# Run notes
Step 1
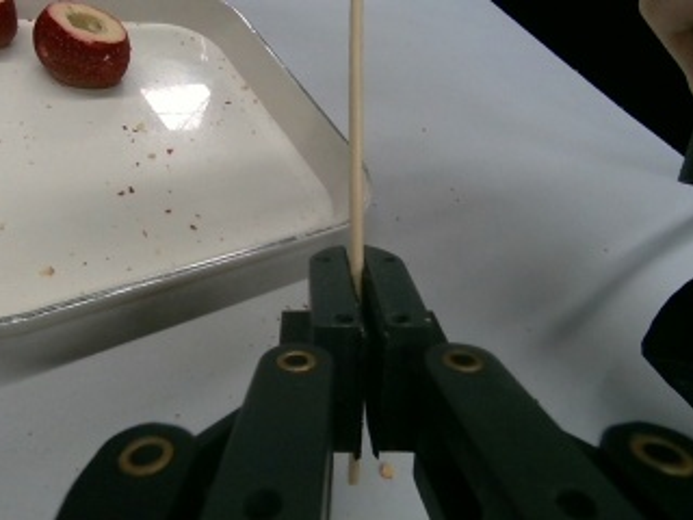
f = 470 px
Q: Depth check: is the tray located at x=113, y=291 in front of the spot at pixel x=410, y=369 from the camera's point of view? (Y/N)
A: N
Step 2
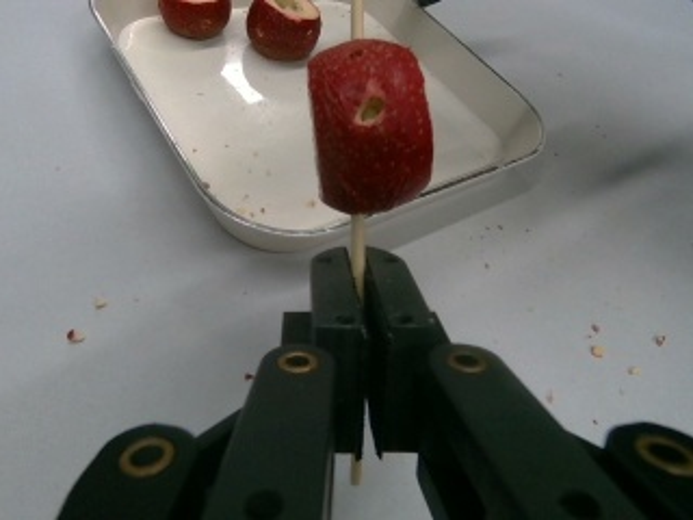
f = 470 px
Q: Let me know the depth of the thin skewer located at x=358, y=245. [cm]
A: Around 9.1 centimeters
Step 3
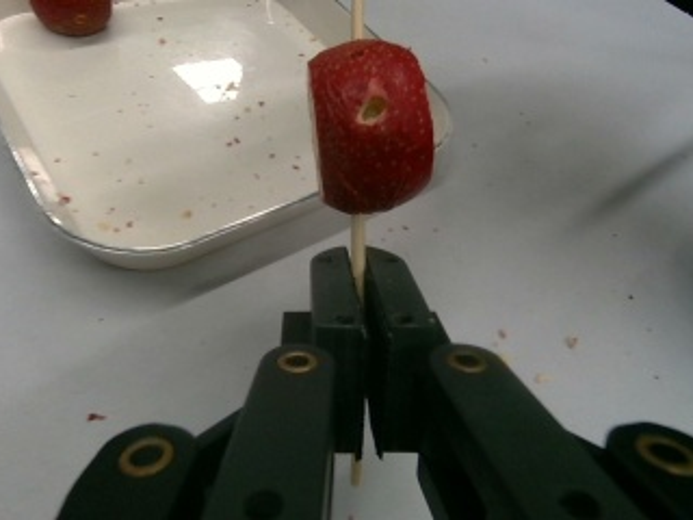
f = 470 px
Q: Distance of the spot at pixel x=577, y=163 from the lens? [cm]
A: Around 22.5 centimeters
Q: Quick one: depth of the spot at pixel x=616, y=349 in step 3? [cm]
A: Around 16.5 centimeters
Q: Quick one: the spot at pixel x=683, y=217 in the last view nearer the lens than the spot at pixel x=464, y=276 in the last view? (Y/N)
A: N
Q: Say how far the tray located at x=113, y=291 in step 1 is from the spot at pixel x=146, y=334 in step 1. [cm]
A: Around 2.1 centimeters
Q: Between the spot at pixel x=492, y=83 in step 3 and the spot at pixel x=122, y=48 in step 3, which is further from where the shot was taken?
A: The spot at pixel x=492, y=83 in step 3
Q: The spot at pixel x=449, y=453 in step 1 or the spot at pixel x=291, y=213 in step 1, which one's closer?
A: The spot at pixel x=449, y=453 in step 1
